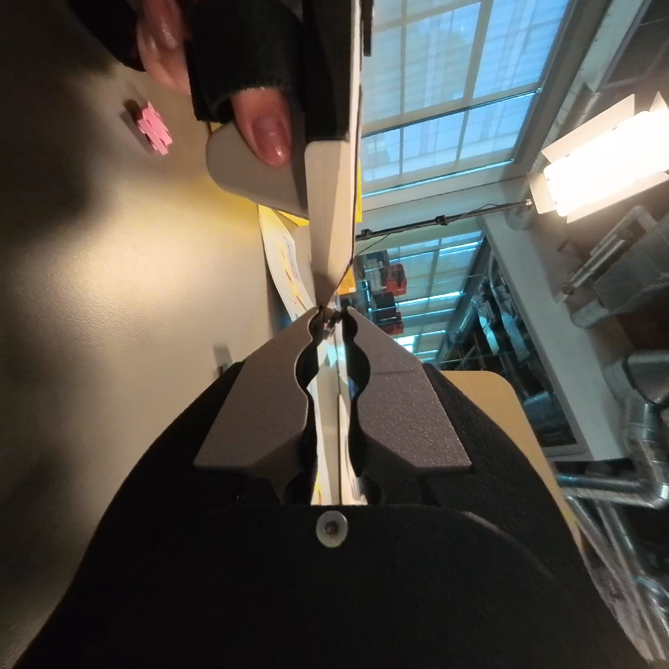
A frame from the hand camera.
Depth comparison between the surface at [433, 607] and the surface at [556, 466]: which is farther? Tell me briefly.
It's the surface at [556, 466].
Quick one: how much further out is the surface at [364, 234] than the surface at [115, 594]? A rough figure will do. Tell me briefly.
I'd say 111 centimetres.
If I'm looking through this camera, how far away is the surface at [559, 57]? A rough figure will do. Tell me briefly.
Its depth is about 252 centimetres.
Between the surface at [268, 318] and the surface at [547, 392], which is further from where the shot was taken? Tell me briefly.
The surface at [547, 392] sits farther back.
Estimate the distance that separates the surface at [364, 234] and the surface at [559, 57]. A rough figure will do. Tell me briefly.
Somewhere around 312 centimetres.
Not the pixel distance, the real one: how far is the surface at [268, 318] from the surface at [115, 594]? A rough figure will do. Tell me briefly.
Just about 22 centimetres.
